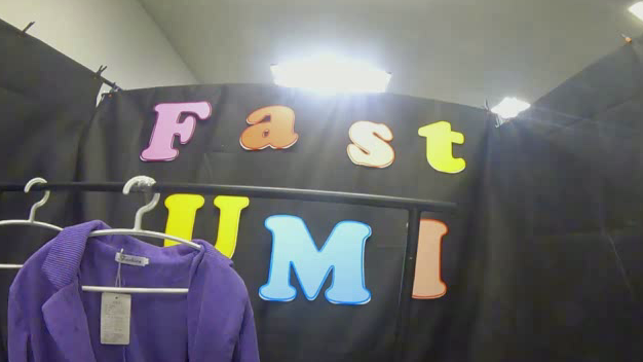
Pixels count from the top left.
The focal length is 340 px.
From where this photo was taken, how far away is pixel x=139, y=360? A rough figure will do. Reply in plain English.
Depth: 39 centimetres.
Camera distance of pixel x=500, y=48? A rough figure will do. Reply in plain English.
About 219 centimetres from the camera.
What distance is the point seen at x=115, y=318 from the camera at? A rough figure will do. Reply in plain English.
Approximately 38 centimetres.
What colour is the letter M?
Light blue
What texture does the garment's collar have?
Ribbed, with fine ridges
Which one is closer up, the jacket seen at x=135, y=357 or pixel x=225, y=107? Reply in plain English.
I'd say the jacket seen at x=135, y=357.
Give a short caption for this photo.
Jacket on a rack before colorful letters
